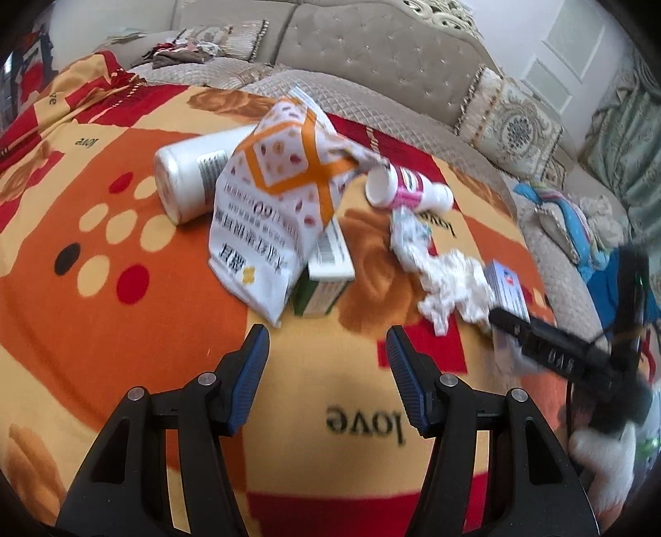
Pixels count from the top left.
Question: what is distance of the silver box at (506, 285) to the camera
I need it in inches. Number only.
Answer: 8.1

Question: Estimate depth: the white bottle at (186, 182). I need it in inches. Number only.
Answer: 5.8

Question: What is the distance between the camera and the pink-labelled bottle at (406, 192), in inches? Number only.
Answer: 9.6

Question: Distance between the white bottle at (186, 182) and the pink-labelled bottle at (406, 192) please
I need it in inches. Number only.
Answer: 8.0

Question: depth of the surface at (521, 200)
I need it in inches. Number only.
Answer: 40.3

Question: what is distance of the surface at (158, 396) to the camera
I need it in inches. Number only.
Answer: 2.6

Question: Estimate the camera's range to the surface at (504, 309). I need it in inches. Number only.
Answer: 6.9

Question: Camera distance of the surface at (183, 91), in inches? Number only.
Answer: 13.8

